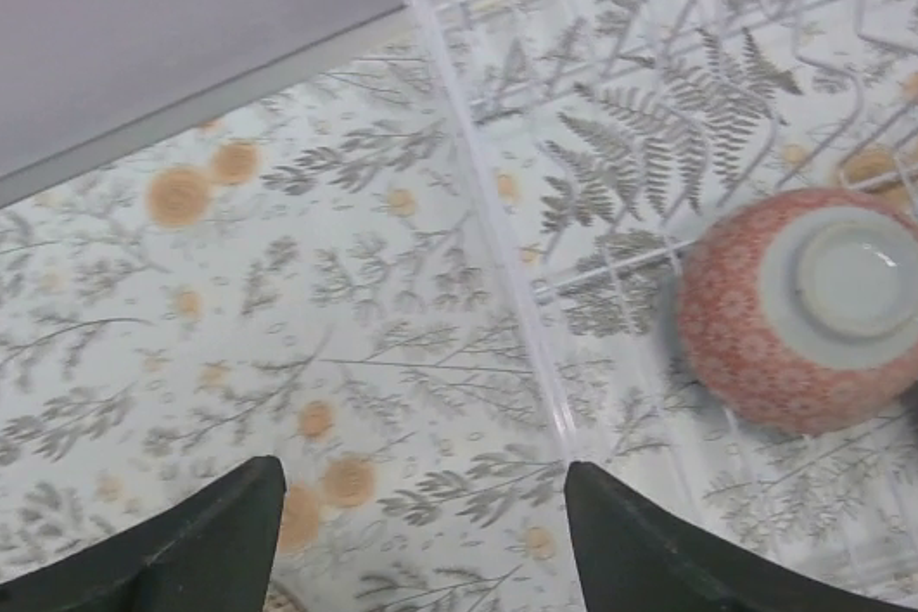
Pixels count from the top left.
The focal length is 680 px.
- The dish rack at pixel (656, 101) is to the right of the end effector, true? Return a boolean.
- True
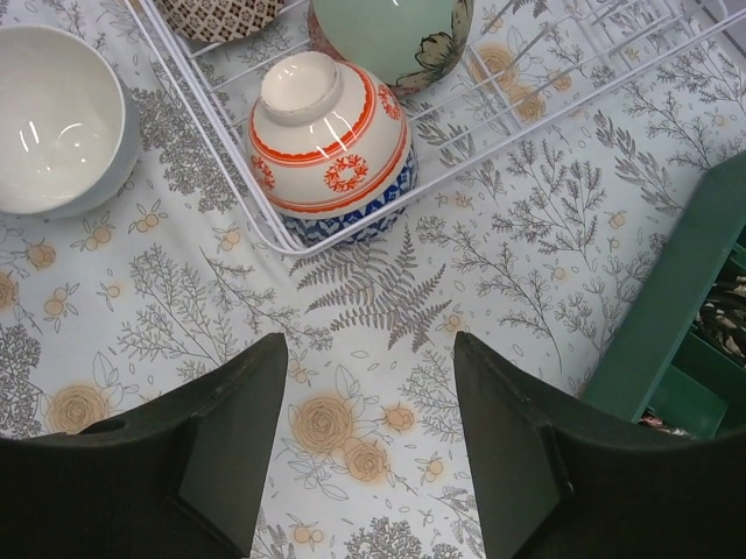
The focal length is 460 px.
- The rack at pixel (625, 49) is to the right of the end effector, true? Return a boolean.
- True
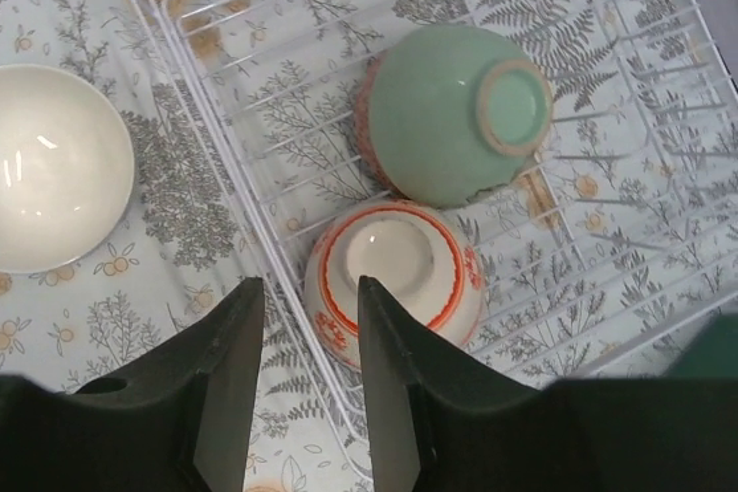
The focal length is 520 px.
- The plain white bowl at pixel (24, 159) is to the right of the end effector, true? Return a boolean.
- False
